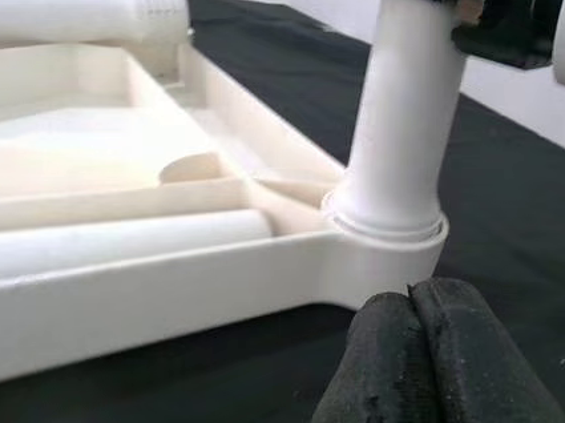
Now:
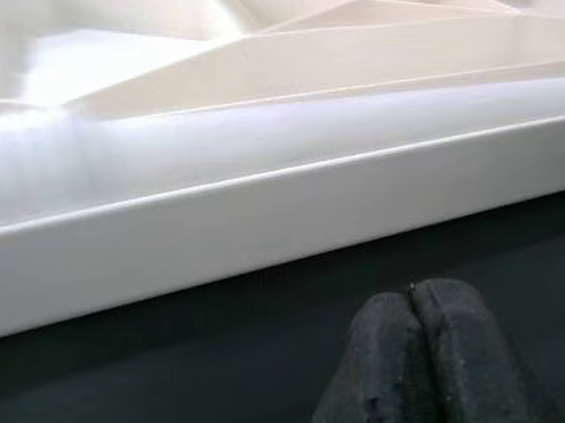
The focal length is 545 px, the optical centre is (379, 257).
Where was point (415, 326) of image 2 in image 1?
on the gripper
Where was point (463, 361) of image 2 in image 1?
on the gripper
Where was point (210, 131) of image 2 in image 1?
out of view
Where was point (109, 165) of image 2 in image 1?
out of view
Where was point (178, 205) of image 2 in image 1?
out of view
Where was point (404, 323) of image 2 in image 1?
on the gripper
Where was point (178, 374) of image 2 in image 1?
out of view
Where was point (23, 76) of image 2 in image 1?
out of view
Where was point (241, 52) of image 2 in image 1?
out of view
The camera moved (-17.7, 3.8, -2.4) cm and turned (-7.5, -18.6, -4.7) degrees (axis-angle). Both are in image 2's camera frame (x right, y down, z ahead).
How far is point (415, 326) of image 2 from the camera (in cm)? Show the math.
Same point in image 1: it moves with the camera, so can't triangulate
Depth by eye ≈ 7.8 cm
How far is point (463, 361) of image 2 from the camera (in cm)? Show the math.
Same point in image 1: it moves with the camera, so can't triangulate
Depth by eye ≈ 6.9 cm
